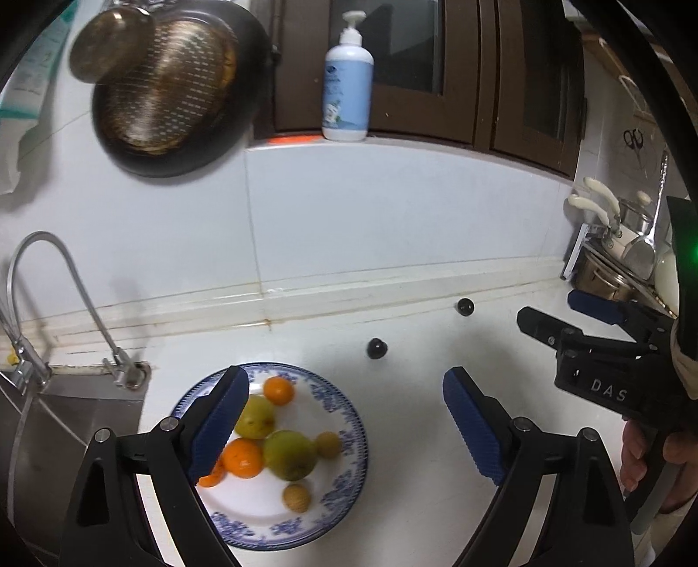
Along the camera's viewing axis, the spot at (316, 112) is 307mm out.
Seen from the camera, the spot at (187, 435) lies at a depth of 63mm.
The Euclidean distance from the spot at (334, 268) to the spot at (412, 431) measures 243mm.
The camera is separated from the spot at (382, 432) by 258mm.
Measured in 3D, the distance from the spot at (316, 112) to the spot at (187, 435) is 383mm.
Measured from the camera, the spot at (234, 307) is 365mm away.
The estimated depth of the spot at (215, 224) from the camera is 301mm.
